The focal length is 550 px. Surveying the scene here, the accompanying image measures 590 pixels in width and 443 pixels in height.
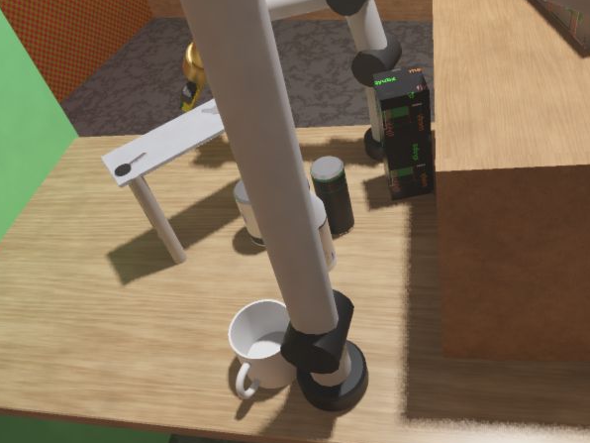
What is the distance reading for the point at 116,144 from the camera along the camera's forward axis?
49.36 inches

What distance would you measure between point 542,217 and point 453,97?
0.152 meters

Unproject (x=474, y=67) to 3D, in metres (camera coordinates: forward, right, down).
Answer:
(0.591, 0.196, -0.168)

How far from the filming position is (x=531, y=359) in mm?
698

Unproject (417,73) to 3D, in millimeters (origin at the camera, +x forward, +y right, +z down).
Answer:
(826, 186, -224)

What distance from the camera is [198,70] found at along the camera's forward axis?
3.437 ft

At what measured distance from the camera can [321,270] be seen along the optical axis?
1.796 feet

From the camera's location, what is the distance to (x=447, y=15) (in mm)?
680

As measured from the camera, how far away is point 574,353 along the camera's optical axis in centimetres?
67.3

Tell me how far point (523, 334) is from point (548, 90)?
29.6cm

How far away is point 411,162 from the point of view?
0.887 meters

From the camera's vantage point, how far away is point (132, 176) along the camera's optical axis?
81.5cm

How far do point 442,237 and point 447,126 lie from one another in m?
0.112

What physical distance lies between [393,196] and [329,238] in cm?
17.4

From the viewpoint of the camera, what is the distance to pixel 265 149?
0.421m

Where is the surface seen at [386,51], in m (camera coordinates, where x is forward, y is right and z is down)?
(0.882, 0.149, -0.276)
